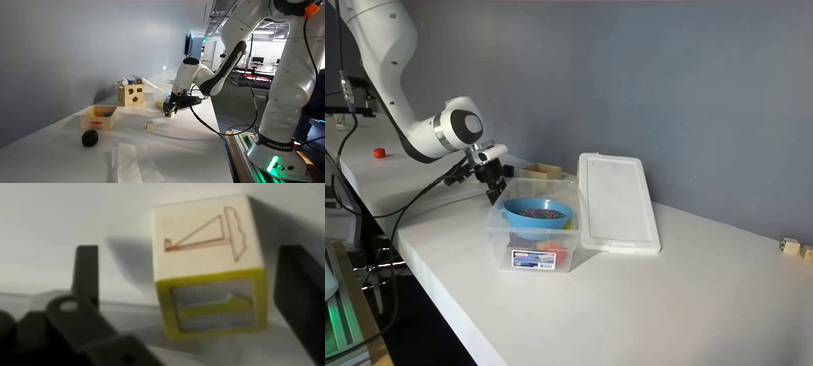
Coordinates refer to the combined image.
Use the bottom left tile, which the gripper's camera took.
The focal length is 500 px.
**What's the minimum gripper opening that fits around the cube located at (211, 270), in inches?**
~1.2in.

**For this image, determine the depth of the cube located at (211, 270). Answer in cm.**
~14.1cm.

